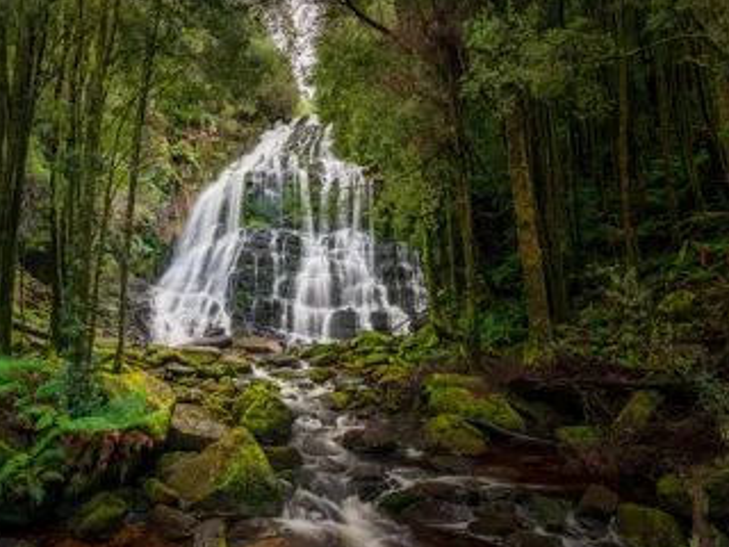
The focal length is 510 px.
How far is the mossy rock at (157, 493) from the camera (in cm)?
506.2
